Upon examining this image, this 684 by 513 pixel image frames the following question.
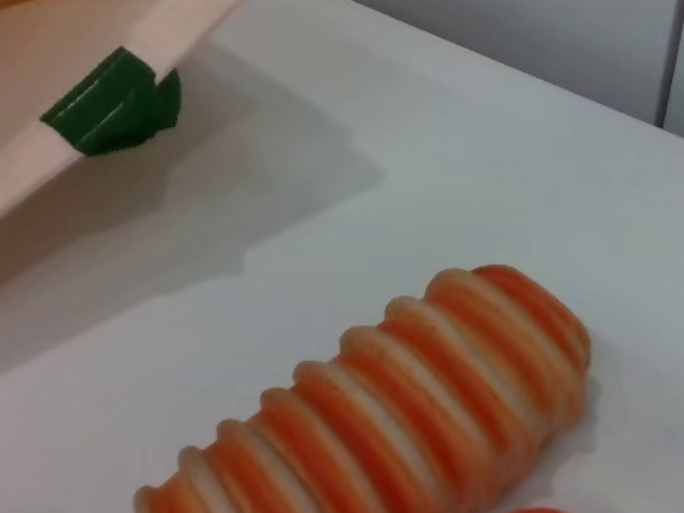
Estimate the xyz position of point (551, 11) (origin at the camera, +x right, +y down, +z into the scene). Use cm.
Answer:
(9.6, -11.2, 40.8)

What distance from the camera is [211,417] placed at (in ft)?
0.919

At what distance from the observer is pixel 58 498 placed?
0.265 m

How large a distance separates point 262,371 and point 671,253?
147 mm

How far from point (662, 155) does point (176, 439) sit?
214 mm

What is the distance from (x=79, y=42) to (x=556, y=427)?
0.690ft

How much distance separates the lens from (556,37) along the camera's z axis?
414 mm

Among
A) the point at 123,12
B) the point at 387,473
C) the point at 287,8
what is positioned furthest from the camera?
the point at 287,8

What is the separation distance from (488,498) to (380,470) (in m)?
0.037

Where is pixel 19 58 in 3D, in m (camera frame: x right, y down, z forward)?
(-0.121, -0.075, 0.339)

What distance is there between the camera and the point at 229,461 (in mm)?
219

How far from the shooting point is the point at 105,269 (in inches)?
13.15

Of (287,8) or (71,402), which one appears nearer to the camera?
(71,402)

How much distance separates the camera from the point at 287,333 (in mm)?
302

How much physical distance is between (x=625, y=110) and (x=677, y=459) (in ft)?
0.656

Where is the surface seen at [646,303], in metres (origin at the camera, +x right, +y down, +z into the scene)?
(0.101, 0.016, 0.297)

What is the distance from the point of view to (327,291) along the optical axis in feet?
1.034

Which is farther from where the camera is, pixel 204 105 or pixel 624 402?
pixel 204 105

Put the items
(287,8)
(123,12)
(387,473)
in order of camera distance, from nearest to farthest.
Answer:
(387,473) < (123,12) < (287,8)

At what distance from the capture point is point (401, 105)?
39.3cm

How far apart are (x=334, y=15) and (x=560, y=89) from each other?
5.08 inches

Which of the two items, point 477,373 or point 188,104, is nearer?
point 477,373

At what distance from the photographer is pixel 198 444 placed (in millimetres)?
274
